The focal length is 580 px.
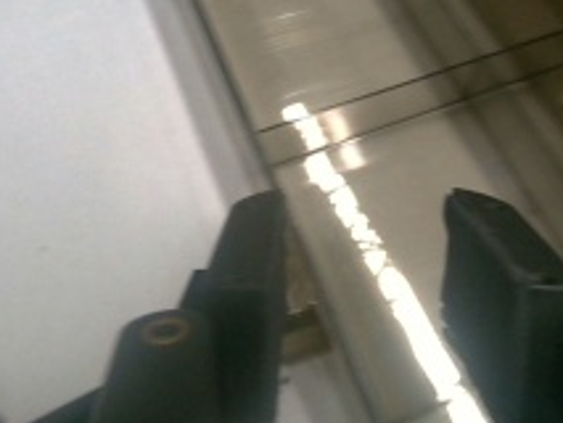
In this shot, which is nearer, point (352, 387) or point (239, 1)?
point (352, 387)

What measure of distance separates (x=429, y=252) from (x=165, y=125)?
7.9 cm

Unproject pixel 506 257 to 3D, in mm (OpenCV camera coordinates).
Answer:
(30, 6, 75)

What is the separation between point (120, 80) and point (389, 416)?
4.58 inches

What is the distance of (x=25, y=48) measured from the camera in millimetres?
173

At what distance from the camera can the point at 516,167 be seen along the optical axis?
154mm

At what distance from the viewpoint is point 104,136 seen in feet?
0.524

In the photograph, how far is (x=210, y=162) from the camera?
15.6cm

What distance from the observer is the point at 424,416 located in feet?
0.417

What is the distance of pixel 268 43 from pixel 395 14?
0.042 meters

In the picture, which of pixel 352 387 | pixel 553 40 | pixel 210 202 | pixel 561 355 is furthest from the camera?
pixel 553 40

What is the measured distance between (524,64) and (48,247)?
5.62 inches

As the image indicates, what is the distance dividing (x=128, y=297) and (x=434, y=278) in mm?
75

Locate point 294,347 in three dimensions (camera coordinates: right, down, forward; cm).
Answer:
(0.3, 3.2, 13.4)

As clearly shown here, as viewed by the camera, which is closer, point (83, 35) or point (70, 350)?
point (70, 350)

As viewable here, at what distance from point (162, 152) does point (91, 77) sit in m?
0.034

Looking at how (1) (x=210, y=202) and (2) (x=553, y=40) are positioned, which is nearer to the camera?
(1) (x=210, y=202)

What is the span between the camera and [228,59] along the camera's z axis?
6.72 inches

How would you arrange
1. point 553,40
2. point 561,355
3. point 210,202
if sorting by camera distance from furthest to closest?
1. point 553,40
2. point 210,202
3. point 561,355

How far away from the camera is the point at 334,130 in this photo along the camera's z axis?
160 millimetres

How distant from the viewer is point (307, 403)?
12.9 centimetres

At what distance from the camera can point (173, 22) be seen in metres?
0.177

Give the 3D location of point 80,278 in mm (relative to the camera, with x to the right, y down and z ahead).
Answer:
(-48, 16, 142)
